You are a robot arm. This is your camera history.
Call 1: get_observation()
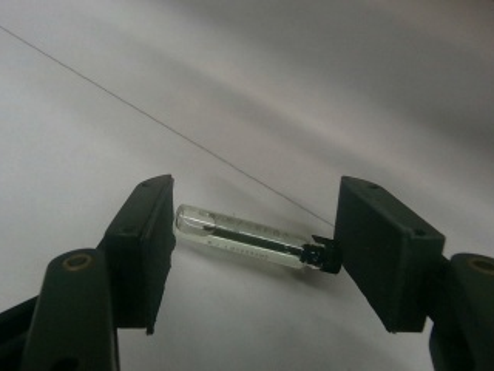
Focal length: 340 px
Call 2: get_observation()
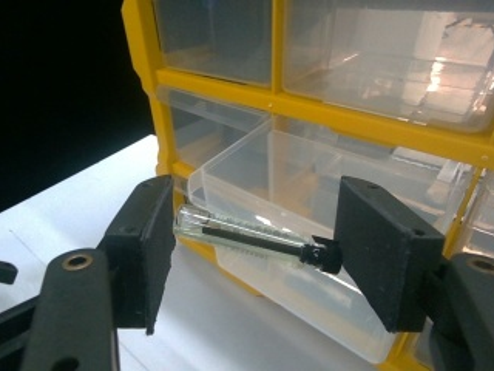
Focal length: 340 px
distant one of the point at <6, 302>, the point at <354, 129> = The point at <6, 302>.
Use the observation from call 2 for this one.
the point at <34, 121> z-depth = 925 mm.
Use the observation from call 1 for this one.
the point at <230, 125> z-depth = 132 mm.
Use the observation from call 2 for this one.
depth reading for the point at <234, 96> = 244 mm.
